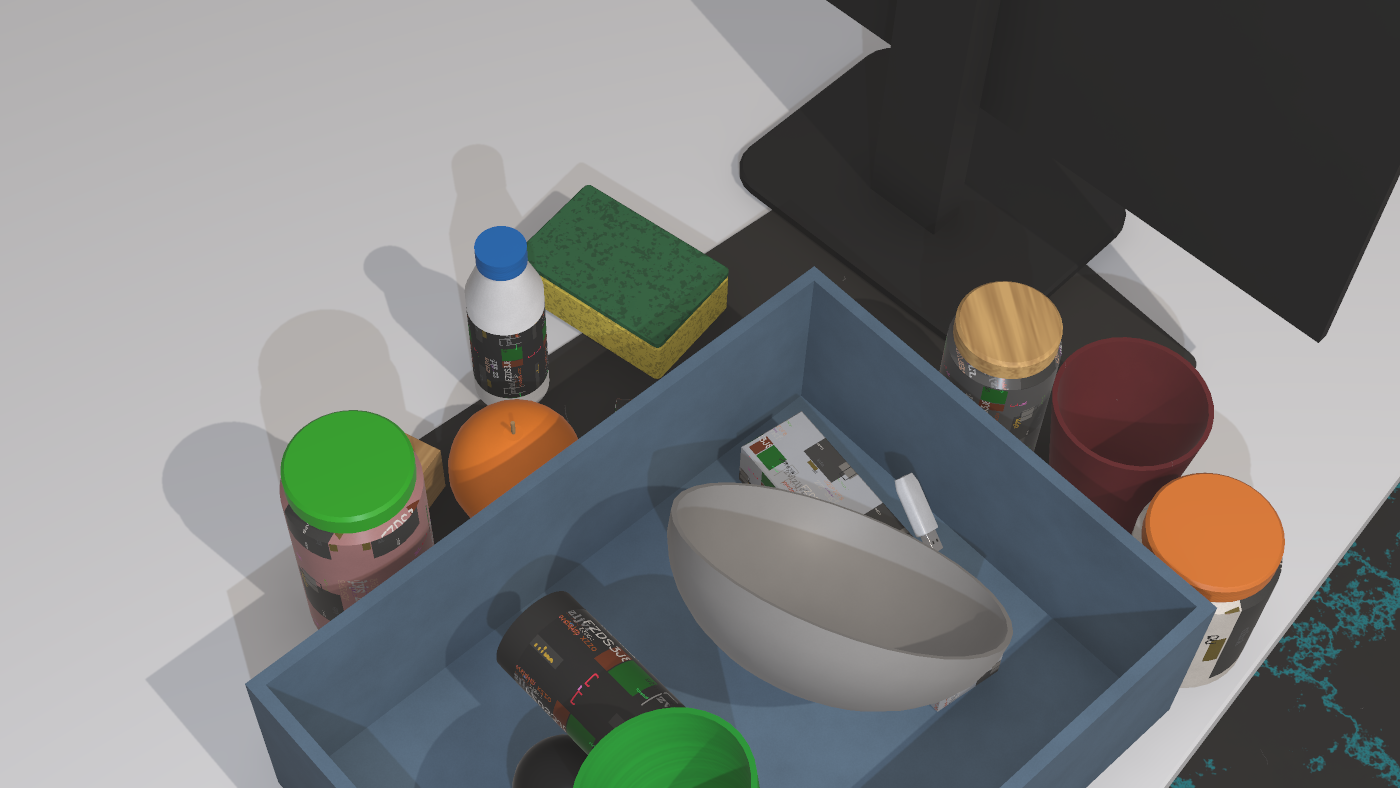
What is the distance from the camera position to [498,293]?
1.21 meters

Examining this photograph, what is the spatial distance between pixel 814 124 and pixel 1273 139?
0.38m

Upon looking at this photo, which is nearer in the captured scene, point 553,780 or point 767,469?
point 553,780

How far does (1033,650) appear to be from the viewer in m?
1.21

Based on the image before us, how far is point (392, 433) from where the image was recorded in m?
1.11

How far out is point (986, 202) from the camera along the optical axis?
4.557 feet

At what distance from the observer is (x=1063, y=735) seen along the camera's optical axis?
3.452ft

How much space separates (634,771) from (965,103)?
482 mm

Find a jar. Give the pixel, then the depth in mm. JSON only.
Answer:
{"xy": [352, 507], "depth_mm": 1083}

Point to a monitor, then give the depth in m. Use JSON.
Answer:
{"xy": [1122, 106], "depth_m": 1.203}

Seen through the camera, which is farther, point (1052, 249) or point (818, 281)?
point (1052, 249)

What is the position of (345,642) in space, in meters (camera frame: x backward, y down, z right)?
(-1.088, 0.128, -0.183)

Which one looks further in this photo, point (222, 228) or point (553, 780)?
point (222, 228)

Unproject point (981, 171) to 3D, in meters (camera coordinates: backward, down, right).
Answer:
(-1.404, -0.148, 0.188)

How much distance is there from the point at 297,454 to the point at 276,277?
0.928 feet

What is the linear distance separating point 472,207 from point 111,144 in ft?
0.82

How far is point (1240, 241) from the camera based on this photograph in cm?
120.0

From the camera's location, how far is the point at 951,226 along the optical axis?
1377mm

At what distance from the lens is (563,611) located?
111.3 centimetres
